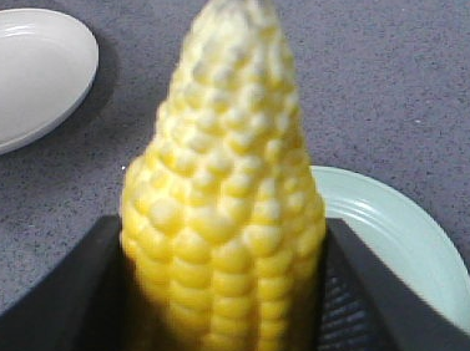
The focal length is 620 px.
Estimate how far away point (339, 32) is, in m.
0.603
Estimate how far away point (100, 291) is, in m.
0.090
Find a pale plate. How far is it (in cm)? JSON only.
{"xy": [4, 75], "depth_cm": 60.8}
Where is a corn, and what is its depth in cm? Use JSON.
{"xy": [222, 208], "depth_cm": 9.8}
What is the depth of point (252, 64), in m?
0.096
